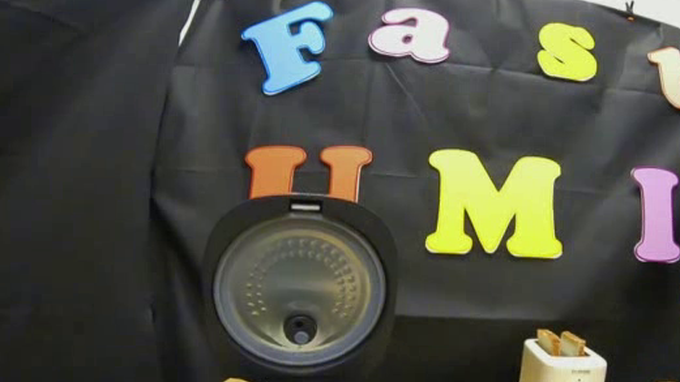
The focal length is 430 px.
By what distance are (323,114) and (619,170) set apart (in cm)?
82.5

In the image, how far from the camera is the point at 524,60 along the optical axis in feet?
3.594

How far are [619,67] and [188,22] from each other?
1360 mm

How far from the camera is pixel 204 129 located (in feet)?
3.674

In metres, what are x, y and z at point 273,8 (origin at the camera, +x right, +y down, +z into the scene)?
(-0.244, -0.690, 1.231)

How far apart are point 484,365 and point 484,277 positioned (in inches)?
9.99

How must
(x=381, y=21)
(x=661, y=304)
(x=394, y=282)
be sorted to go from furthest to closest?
(x=381, y=21) → (x=661, y=304) → (x=394, y=282)

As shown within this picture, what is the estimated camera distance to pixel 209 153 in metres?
1.100

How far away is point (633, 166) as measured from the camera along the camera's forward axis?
3.156 feet

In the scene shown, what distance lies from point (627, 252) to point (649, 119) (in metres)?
0.486

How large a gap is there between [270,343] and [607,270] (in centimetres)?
88.8

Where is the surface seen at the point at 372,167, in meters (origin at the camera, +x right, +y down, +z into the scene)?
(0.080, -0.068, 1.056)

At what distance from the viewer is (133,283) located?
0.950 metres

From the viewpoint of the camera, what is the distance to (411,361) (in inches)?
35.49

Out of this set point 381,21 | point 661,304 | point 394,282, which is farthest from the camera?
point 381,21

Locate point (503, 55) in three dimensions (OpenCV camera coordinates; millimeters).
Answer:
(441, -481, 1108)

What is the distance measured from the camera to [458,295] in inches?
37.01

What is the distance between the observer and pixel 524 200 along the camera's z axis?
39.16 inches

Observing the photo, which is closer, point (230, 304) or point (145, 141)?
point (230, 304)

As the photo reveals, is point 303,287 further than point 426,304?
No

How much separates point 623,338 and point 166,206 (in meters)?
1.285

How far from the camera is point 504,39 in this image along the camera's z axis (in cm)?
111.8

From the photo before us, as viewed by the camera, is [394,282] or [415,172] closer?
[394,282]
